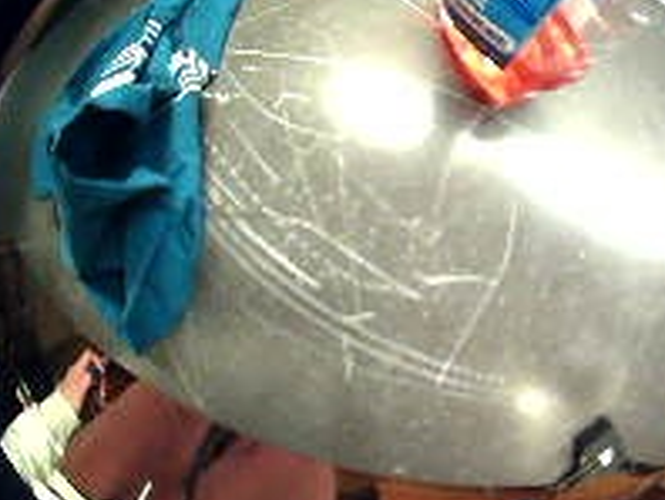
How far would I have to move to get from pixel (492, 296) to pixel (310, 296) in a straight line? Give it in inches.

4.5

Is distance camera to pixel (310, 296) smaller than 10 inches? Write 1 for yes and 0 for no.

1

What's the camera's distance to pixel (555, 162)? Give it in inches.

4.8

